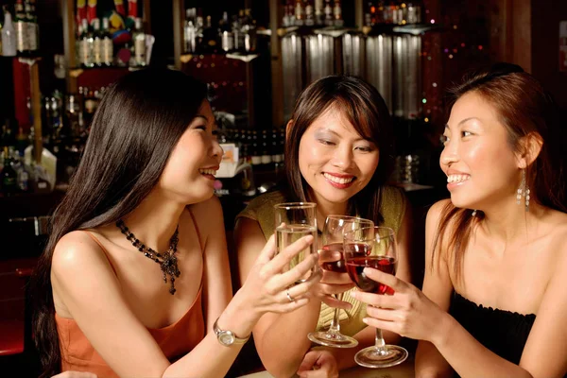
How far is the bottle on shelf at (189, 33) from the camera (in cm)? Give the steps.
Edge pixels: (190, 8), (190, 53)
Real span ≈ 36.6 cm
Span in pixels = 53 - 8 = 45 px
Focal length ≈ 730 px
Depth = focal length · real span / span in pixels = 730 · 36.6 / 45 = 593.7 cm
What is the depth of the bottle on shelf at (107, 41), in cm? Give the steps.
Edge pixels: (106, 17), (106, 65)
Real span ≈ 36.0 cm
Span in pixels = 65 - 17 = 48 px
Depth = focal length · real span / span in pixels = 730 · 36.0 / 48 = 547.5 cm
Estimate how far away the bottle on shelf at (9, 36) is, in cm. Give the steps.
Edge pixels: (7, 10), (9, 56)
Real span ≈ 32.3 cm
Span in pixels = √((9 - 7)² + (56 - 10)²) = 46 px
Depth = focal length · real span / span in pixels = 730 · 32.3 / 46 = 512.6 cm
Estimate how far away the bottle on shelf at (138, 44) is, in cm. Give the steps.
Edge pixels: (138, 16), (139, 66)
Real span ≈ 37.3 cm
Span in pixels = √((139 - 138)² + (66 - 16)²) = 50 px
Depth = focal length · real span / span in pixels = 730 · 37.3 / 50 = 544.6 cm
